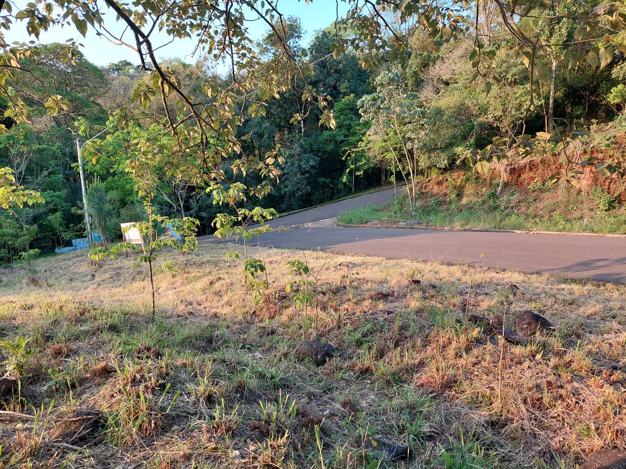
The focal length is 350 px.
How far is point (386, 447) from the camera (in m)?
1.938
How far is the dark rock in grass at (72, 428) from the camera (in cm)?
188.4
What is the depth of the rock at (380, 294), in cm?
453.5
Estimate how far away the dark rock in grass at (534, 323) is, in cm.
337.3
